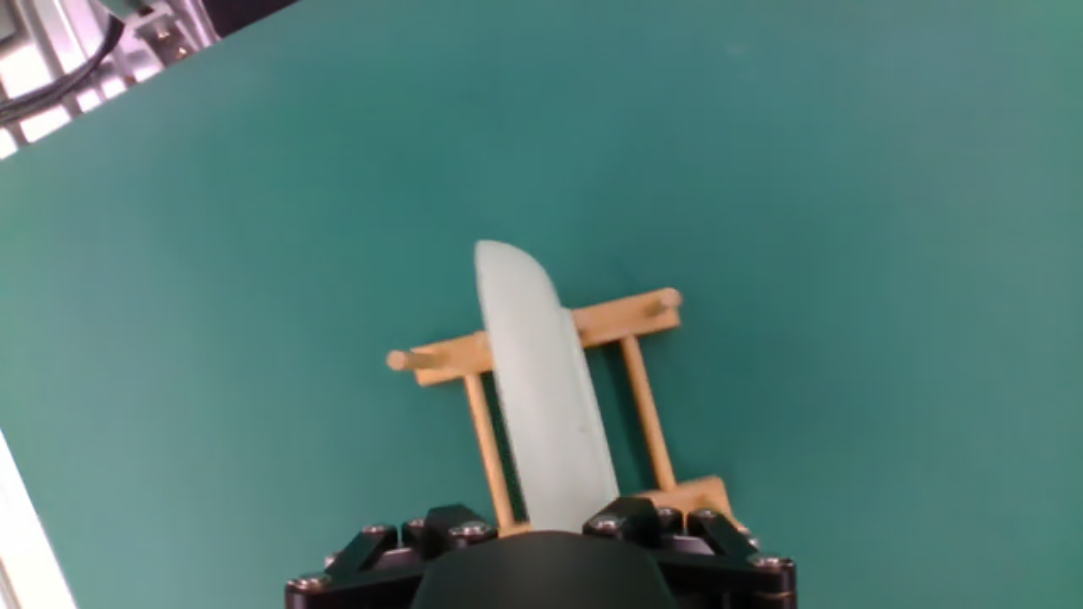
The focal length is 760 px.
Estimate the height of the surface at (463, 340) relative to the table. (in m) 0.017 metres
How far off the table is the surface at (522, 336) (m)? 0.181 metres
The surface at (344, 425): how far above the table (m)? 0.000 metres
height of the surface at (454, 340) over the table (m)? 0.017 metres
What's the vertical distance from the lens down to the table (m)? 0.461 metres
